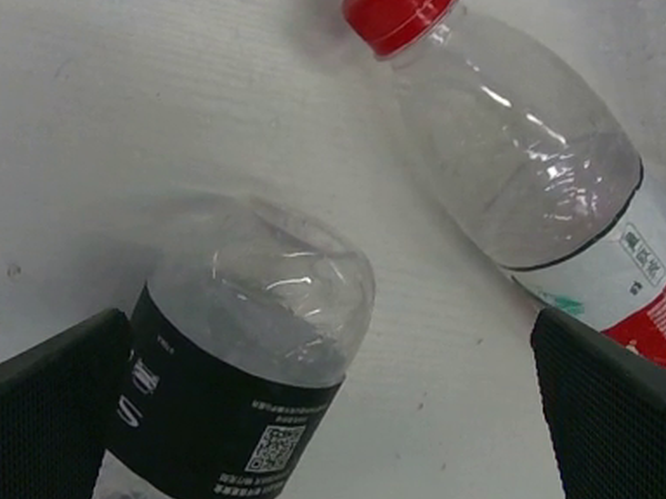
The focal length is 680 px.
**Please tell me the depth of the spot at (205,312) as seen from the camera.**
17.6cm.

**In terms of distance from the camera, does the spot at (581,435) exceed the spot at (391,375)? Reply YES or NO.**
NO.

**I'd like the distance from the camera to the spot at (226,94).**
21.9cm.

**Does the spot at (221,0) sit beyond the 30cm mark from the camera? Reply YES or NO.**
NO.

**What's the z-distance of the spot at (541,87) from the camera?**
20.4cm.

